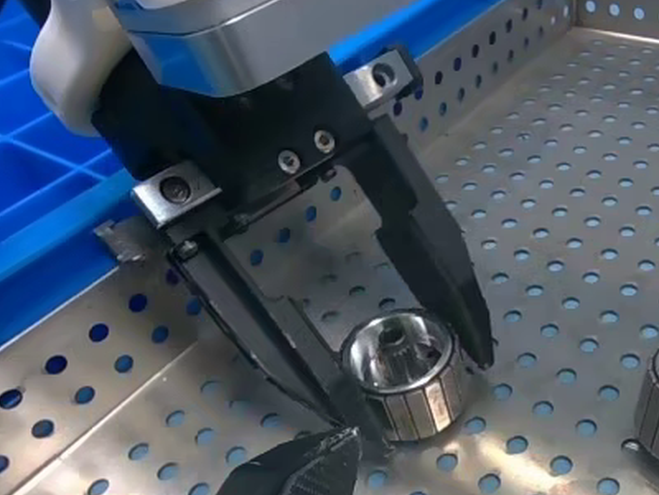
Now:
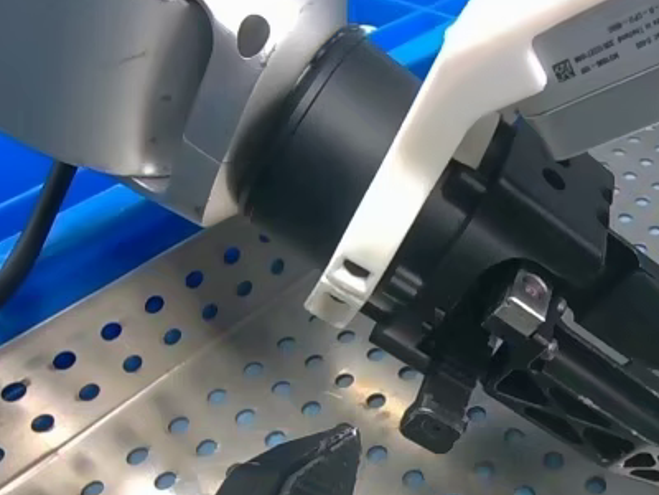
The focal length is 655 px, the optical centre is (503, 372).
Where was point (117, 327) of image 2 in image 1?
[104, 328]
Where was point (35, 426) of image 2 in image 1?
[36, 432]
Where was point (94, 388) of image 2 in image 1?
[89, 390]
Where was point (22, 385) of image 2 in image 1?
[17, 392]
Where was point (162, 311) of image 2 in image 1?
[146, 309]
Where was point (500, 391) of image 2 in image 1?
moved
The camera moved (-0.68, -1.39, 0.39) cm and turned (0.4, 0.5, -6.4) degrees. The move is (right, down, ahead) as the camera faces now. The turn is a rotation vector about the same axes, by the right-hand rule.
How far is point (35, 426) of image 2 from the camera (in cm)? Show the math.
In image 1: (36, 432)
Lens distortion: small
Without the rotation = (36, 432) rotated by (-0.4, -0.5, 6.4) degrees = (23, 384)
Disparity in y = 384 - 426 = -42 px
Pixels from centre = 384 - 372 = 12 px
Depth = (focal length × move down - pixels from centre × move ahead) / disparity = (655 × (-1.39) - 12 × 0.39) / (-42) = (-910.45 - 4.68) / (-42) = -915.13 / (-42) = 21.8 cm
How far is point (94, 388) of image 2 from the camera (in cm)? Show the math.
In image 1: (89, 390)
Lens distortion: small
Without the rotation = (89, 390) rotated by (-0.4, -0.5, 6.4) degrees = (81, 348)
Disparity in y = 348 - 388 = -40 px
Pixels from centre = 348 - 372 = -24 px
Depth = (focal length × move down - pixels from centre × move ahead) / disparity = (655 × (-1.39) - (-24) × 0.39) / (-40) = (-910.45 - (-9.36)) / (-40) = -901.09 / (-40) = 22.5 cm
